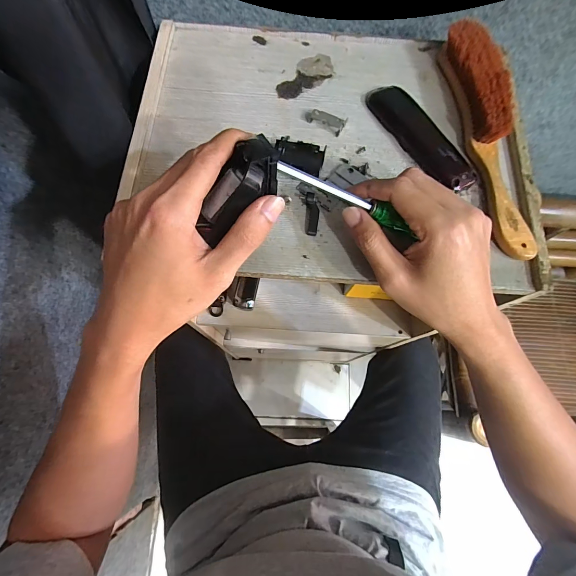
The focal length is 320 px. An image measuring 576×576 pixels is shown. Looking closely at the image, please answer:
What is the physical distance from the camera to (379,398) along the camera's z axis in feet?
1.994

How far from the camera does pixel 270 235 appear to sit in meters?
0.303

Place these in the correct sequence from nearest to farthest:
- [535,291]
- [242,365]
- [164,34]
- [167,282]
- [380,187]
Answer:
[167,282] < [380,187] < [535,291] < [164,34] < [242,365]

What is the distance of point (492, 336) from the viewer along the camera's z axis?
248mm

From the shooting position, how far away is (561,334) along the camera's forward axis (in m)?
0.906

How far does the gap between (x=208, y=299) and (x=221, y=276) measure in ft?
0.063

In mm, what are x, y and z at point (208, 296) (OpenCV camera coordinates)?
(-56, 6, 221)

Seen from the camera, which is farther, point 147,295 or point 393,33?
point 393,33

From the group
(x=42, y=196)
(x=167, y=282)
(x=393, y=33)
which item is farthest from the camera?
(x=42, y=196)

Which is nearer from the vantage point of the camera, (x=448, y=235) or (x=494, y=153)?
(x=448, y=235)

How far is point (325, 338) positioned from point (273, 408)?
0.419 m

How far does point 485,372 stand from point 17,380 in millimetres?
559

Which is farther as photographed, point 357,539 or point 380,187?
point 357,539

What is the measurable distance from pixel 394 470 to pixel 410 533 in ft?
0.300

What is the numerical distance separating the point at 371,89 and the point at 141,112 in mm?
244

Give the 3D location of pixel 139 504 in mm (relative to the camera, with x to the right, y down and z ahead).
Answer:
(-400, 585, 861)

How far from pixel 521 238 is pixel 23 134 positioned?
23.80 inches

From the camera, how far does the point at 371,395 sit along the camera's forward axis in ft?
2.028

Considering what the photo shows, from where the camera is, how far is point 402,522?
470 mm

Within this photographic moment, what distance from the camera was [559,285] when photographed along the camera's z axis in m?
0.924

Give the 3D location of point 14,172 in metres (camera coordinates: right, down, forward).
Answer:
(-0.358, -0.151, 0.417)

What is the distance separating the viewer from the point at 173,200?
0.649 ft

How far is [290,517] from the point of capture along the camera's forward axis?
43.2 cm
